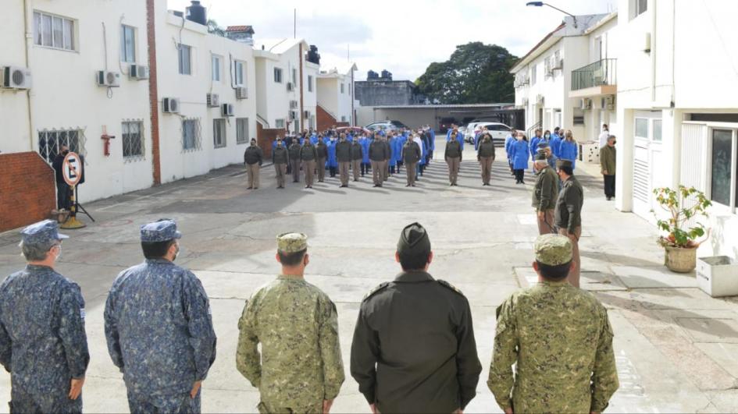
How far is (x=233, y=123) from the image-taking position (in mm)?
30906

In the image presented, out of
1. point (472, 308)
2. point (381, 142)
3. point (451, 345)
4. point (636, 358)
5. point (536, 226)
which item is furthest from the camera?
point (381, 142)

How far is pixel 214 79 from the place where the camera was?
28875mm

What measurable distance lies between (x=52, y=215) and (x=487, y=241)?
9.51m

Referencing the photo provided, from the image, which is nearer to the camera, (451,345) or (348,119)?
(451,345)

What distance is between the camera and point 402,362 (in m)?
3.86

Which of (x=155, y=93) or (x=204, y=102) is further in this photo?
(x=204, y=102)

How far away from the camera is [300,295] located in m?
4.10

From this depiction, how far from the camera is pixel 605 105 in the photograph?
89.2 ft

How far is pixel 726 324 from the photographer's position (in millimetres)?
7848

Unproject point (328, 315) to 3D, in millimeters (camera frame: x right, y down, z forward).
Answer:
(-237, 634, 4125)

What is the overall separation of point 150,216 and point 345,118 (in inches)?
1613

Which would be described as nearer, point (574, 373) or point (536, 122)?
point (574, 373)

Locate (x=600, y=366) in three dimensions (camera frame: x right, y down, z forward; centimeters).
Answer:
(133, 91, 405)

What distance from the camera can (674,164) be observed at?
1212cm

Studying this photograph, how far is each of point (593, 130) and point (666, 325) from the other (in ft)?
79.1

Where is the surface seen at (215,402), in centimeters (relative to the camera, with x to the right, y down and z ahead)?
(-128, 164, 590)

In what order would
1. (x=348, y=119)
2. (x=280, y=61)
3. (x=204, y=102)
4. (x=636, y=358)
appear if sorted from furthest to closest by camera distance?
(x=348, y=119) > (x=280, y=61) > (x=204, y=102) > (x=636, y=358)

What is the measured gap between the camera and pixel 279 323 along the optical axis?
408cm

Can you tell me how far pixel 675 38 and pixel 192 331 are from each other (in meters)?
10.1

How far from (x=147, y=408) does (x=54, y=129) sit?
1493 centimetres

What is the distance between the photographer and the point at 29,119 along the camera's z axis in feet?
53.7

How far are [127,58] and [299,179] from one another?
702cm
